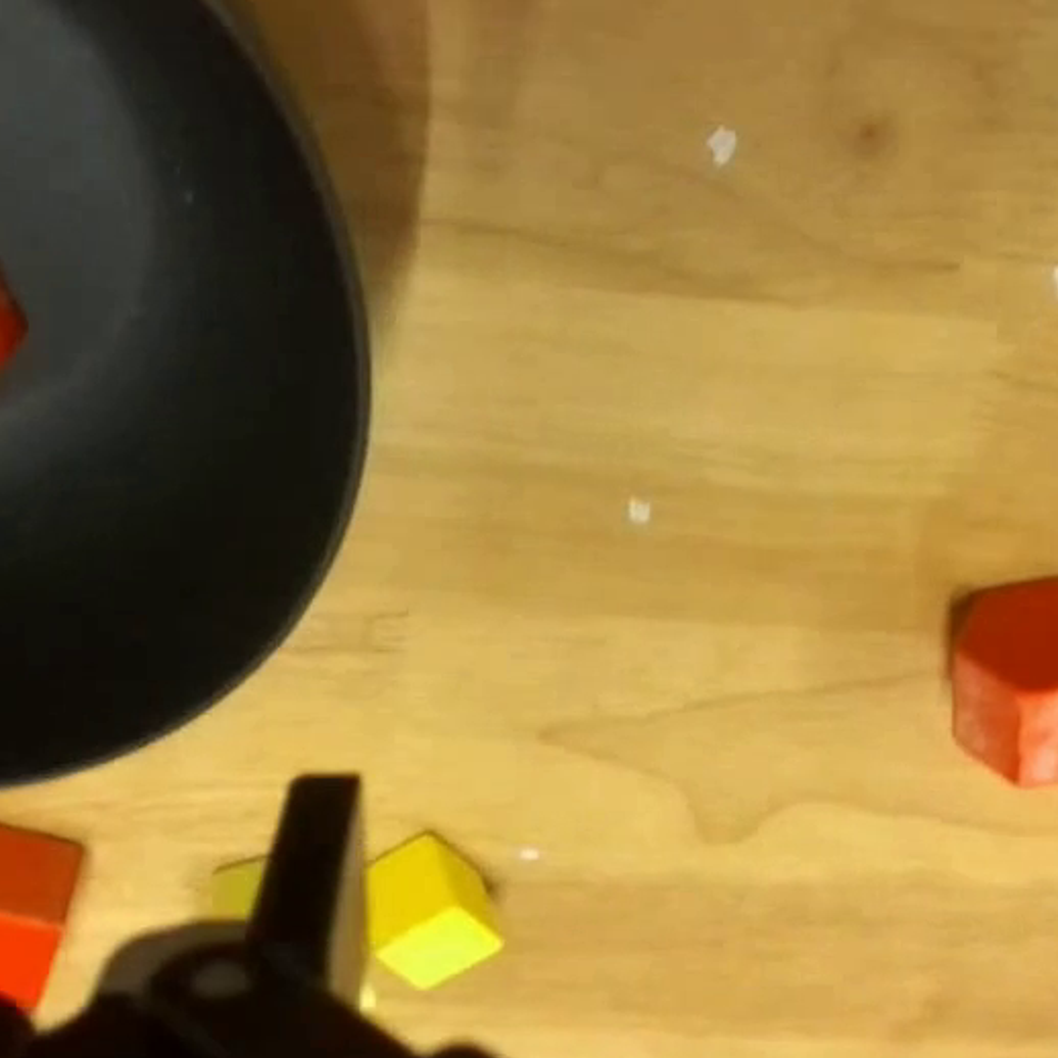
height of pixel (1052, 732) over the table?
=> 3.7 cm
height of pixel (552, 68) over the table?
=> 0.0 cm
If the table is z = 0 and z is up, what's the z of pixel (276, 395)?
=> 3.3 cm
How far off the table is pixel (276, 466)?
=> 4.2 cm
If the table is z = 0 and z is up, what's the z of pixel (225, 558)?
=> 4.5 cm
